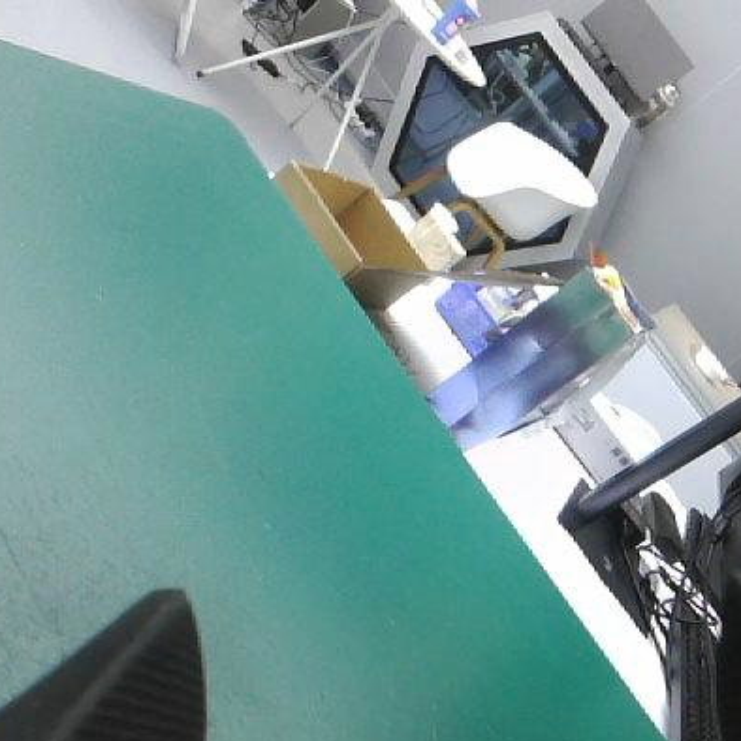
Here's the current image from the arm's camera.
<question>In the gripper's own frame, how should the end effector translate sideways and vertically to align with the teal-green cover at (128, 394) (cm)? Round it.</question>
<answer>17 to the left, 10 down</answer>
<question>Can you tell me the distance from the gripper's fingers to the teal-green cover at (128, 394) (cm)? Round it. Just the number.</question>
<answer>43</answer>
